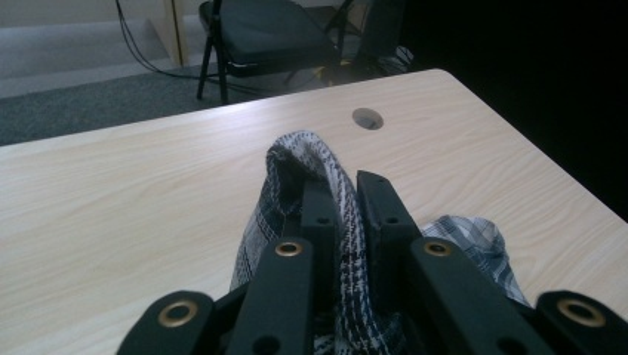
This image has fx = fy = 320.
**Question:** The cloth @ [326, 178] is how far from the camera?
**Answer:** The depth is 9.5 centimeters.

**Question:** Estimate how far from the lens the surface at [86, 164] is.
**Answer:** Around 35.1 centimeters.

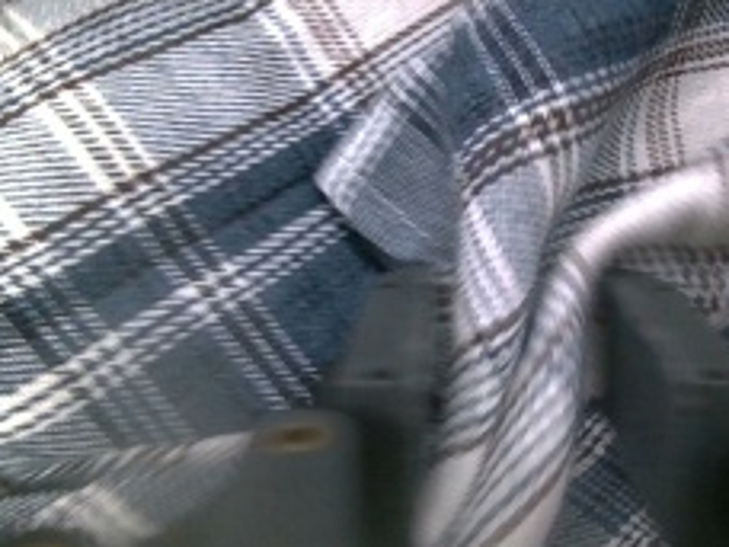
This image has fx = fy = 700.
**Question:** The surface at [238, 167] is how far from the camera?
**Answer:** The depth is 14.9 centimeters.

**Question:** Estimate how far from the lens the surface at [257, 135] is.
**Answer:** Around 15.4 centimeters.

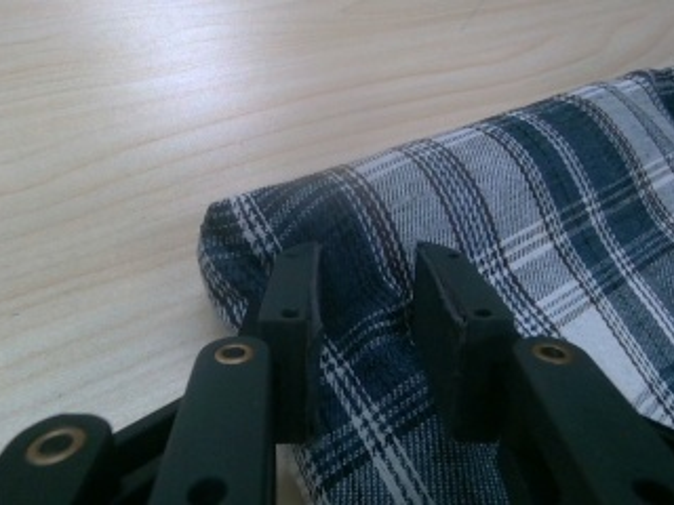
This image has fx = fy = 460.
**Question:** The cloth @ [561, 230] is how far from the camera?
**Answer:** The depth is 15.7 centimeters.

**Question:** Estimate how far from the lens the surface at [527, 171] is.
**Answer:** Around 14.4 centimeters.

